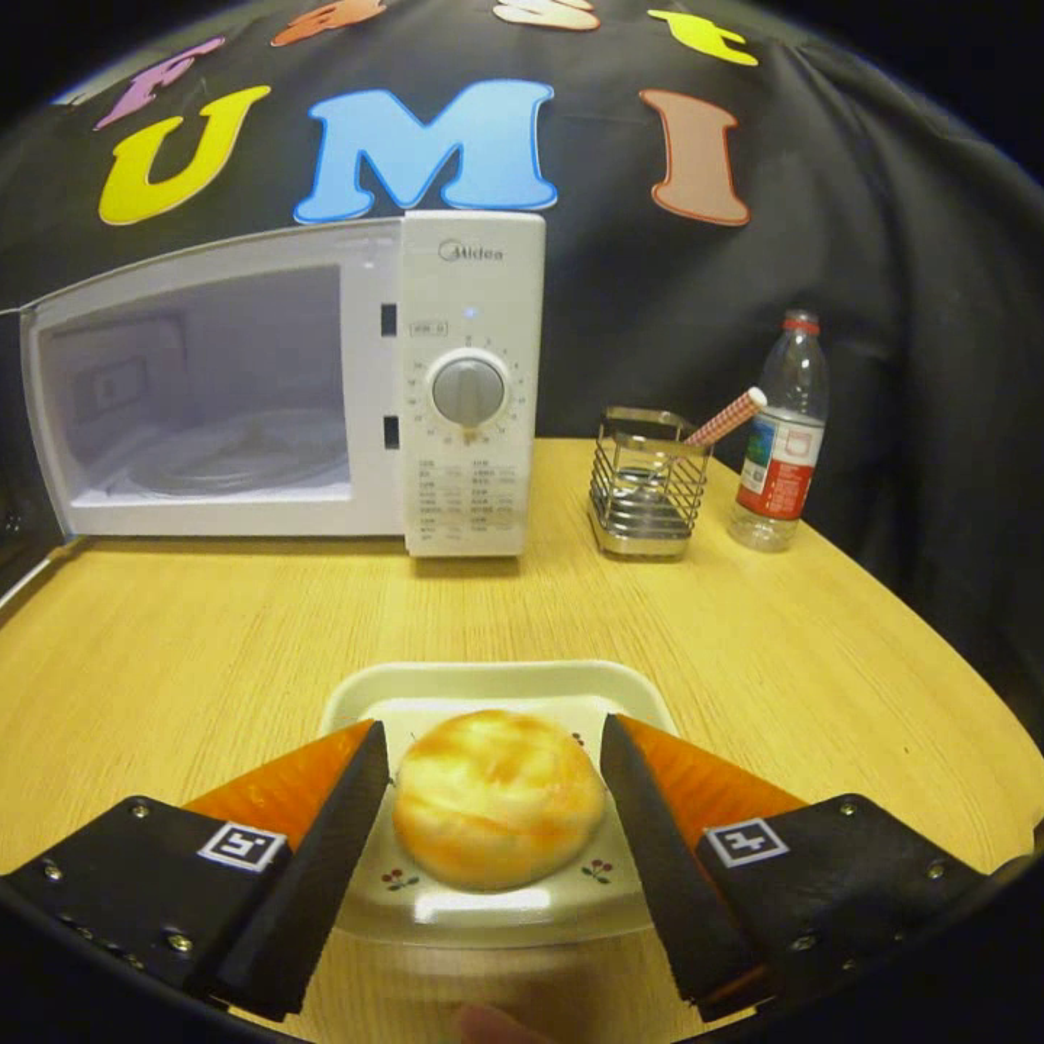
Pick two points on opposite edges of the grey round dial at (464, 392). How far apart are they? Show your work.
Real span: about 4.0 cm
Opposite edges: (431, 392), (505, 392)
Span in the image = 505 - 431 = 74 px
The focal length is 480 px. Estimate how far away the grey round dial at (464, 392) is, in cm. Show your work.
Depth = focal length * real span / span in the image = 480 * 4.0 / 74 = 25.9 cm
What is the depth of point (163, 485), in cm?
31.0
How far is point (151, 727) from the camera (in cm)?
17.7
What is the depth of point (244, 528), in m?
0.318
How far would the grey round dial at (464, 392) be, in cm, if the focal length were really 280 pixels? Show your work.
Depth = focal length * real span / span in the image = 280 * 4.0 / 74 = 15.1 cm
